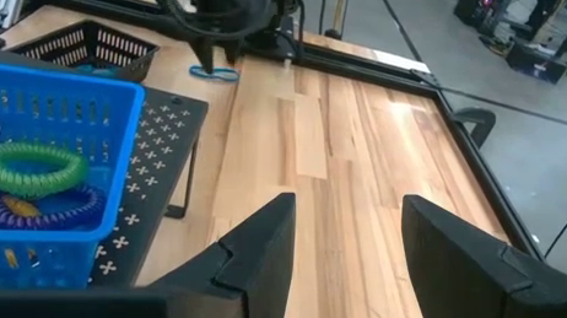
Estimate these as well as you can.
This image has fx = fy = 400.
How far should you strafe to line up with the blue bin at x=59, y=108, in cm? Digits only. Positive means left. +15.7
How far should the end effector advance along its axis to be level with the blue bin at x=59, y=108, in cm? Digits only. 11.8
